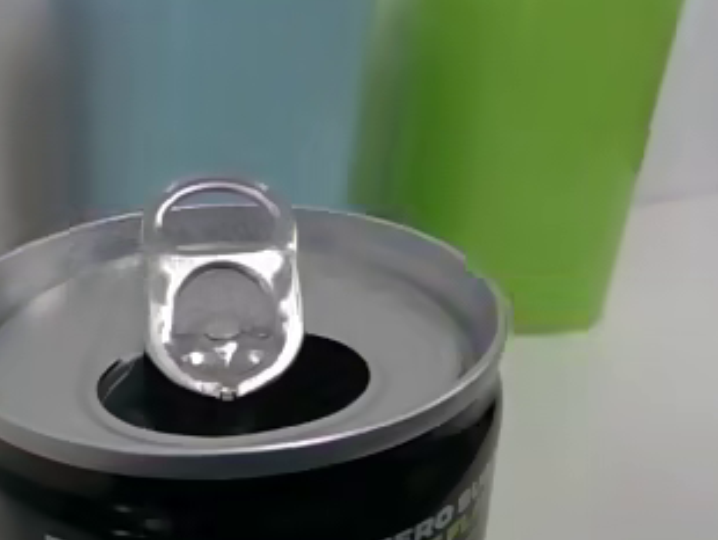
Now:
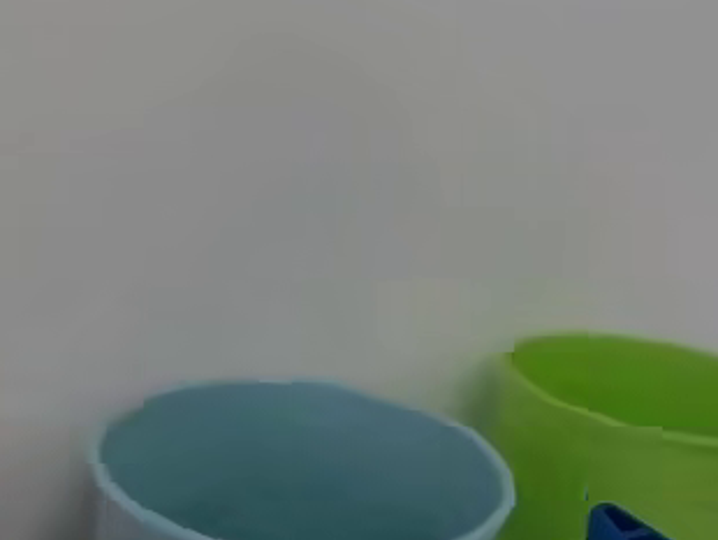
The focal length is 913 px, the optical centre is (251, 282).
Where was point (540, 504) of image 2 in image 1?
[444, 48]
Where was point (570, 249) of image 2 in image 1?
out of view
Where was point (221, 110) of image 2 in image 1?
out of view
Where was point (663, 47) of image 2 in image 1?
out of view
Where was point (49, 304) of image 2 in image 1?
out of view
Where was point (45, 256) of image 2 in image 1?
out of view
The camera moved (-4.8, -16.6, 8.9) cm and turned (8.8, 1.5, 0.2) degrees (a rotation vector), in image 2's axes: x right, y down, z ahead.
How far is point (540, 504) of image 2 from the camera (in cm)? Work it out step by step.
In image 1: (444, 48)
Lens distortion: small
With the camera's turn undone = (444, 48) rotated by (-8.8, -1.5, -0.2) degrees = (414, 193)
Disparity in y = 193 - 504 = -311 px
Pixels from centre = 193 - 282 = -89 px
Depth = (focal length * move down - pixels from centre * move ahead) / disparity = (913 * (-16.6) - (-89) * 8.9) / (-311) = (-15155.8 - (-792.1)) / (-311) = -14363.7 / (-311) = 46.2 cm
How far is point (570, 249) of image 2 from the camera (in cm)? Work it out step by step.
In image 1: out of view, so can't triangulate
Depth by eye ~ 55.3 cm
